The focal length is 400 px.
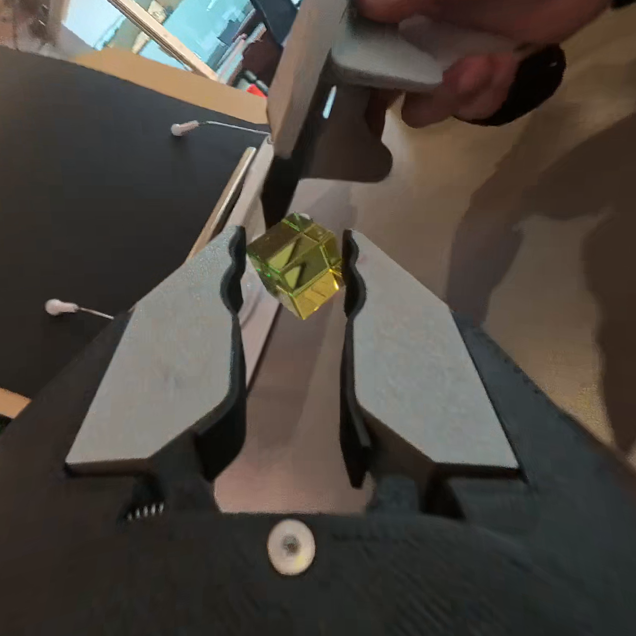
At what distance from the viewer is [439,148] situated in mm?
307

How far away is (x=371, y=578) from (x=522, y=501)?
2.7 cm

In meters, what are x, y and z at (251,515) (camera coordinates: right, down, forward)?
(-0.009, 0.025, 0.056)

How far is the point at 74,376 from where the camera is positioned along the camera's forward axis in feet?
0.252

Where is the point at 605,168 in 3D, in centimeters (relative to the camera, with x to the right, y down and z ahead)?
(13.9, -7.5, 19.6)

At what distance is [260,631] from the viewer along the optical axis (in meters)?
0.048

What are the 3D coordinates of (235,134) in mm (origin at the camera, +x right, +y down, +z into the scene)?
(-79, -175, 350)

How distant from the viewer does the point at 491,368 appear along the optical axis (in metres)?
0.084

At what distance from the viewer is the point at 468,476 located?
0.067 meters

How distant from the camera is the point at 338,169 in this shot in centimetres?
19.8

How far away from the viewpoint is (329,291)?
140 mm

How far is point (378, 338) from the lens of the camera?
0.089 metres

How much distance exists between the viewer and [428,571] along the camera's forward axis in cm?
5.3
